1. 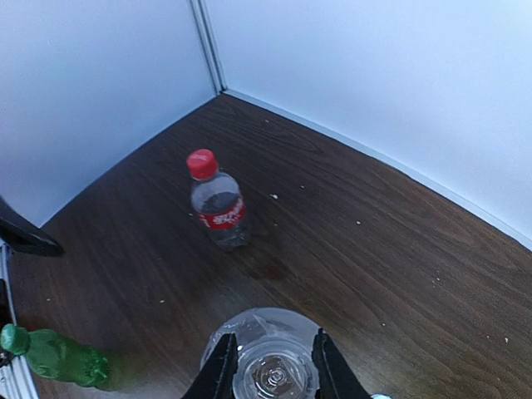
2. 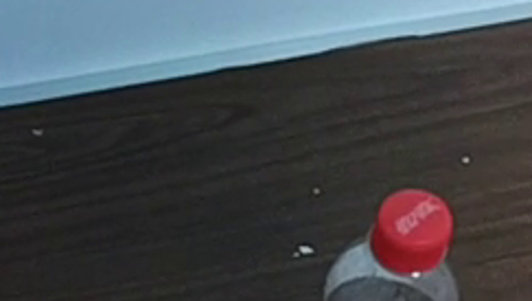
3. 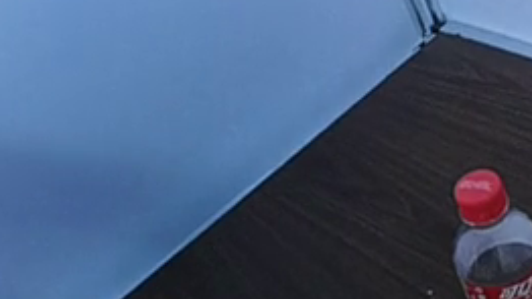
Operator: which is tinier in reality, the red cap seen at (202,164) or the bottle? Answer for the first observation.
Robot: red cap
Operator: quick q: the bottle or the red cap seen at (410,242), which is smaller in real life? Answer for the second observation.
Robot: red cap
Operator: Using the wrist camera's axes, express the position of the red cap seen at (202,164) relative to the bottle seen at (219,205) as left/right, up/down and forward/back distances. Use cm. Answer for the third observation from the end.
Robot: left 1; up 4; back 4
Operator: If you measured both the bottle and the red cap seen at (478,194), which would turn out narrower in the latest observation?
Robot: red cap
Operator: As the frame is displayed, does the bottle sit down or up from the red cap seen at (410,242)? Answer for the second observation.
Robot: down
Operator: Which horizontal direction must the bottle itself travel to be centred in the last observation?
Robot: left
